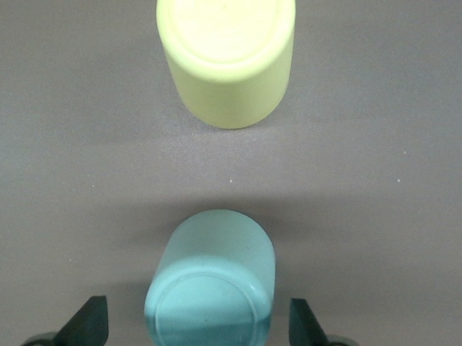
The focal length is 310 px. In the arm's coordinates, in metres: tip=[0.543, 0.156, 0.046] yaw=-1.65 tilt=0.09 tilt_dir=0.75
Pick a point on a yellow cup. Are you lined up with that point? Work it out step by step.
Yellow cup: pixel (228, 48)
Spot straight below the gripper: (201, 306)
Gap right in the picture ≈ 0.018 m
Gap up in the picture ≈ 0.119 m
Picture right, in the arm's axes = (cos(yaw), sin(yaw)) = (cos(-1.65), sin(-1.65)) = (-0.079, -0.997)
Picture up, in the arm's axes = (-sin(yaw), cos(yaw)) = (0.997, -0.079)
Move = gap right * picture right + gap up * picture up = 0.018 * (-0.079, -0.997) + 0.119 * (0.997, -0.079) = (0.117, -0.027) m
New position = tip + move = (0.543, 0.156) + (0.117, -0.027) = (0.660, 0.129) m
Distance to move = sqrt(0.117^2 + (-0.027)^2) = 0.120 m
Lined up (within 0.02 m)? 0.120 >= 0.02, so no
